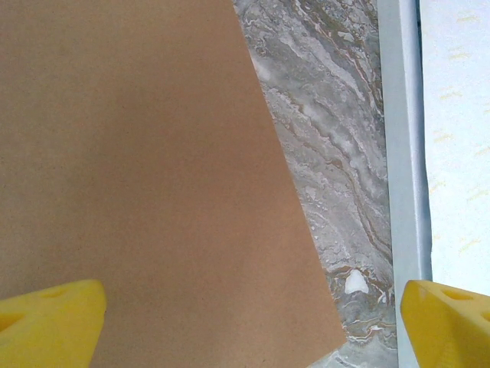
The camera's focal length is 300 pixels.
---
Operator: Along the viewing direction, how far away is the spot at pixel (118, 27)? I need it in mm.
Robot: 191 millimetres.
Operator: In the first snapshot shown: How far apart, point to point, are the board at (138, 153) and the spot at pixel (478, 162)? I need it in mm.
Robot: 288 millimetres.
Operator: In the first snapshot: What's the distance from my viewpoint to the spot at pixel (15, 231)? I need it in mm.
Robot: 156 millimetres.
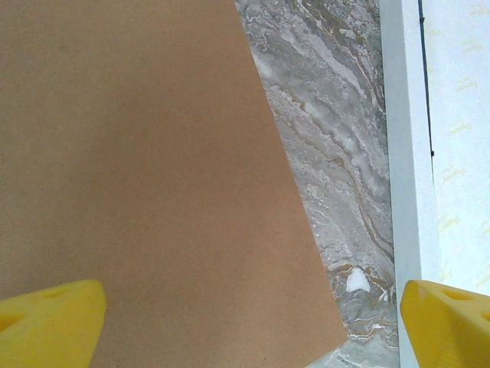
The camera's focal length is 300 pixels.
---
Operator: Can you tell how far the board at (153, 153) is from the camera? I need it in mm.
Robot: 185 millimetres.
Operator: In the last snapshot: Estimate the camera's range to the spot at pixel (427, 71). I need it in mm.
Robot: 275 millimetres.
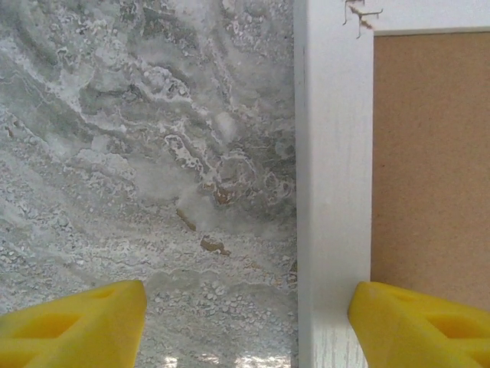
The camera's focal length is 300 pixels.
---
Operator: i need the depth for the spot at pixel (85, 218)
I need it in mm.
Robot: 113 millimetres.
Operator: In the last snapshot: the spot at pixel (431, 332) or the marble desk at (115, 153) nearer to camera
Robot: The spot at pixel (431, 332).
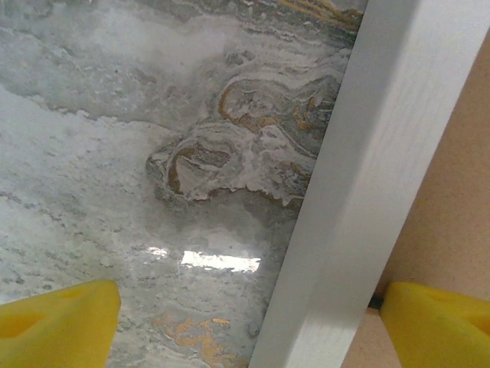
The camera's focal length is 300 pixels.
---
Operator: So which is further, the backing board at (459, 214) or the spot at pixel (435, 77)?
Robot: The backing board at (459, 214).
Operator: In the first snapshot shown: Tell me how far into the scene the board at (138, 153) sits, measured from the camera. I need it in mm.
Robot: 184 millimetres.
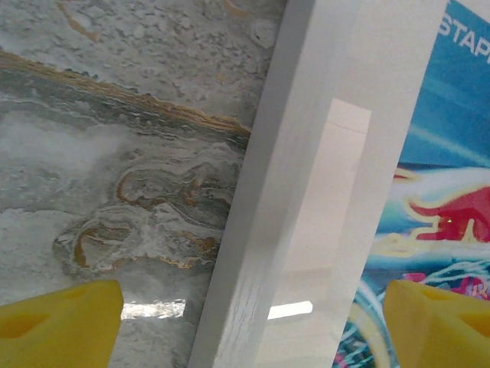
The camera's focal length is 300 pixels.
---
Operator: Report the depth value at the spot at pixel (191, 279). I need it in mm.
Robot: 121 millimetres.
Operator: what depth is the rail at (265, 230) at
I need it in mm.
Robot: 110 millimetres.
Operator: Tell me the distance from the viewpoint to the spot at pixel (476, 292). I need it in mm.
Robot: 181 millimetres.
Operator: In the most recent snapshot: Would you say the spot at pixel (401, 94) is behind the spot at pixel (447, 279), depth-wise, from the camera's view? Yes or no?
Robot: No.
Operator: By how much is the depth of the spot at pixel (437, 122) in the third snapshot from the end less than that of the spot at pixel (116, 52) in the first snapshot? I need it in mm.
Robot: 93 millimetres.
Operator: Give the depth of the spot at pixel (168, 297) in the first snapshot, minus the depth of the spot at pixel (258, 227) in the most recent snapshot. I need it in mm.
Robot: 68 millimetres.
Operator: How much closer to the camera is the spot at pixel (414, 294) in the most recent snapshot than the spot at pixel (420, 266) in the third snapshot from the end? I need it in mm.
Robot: 25 millimetres.
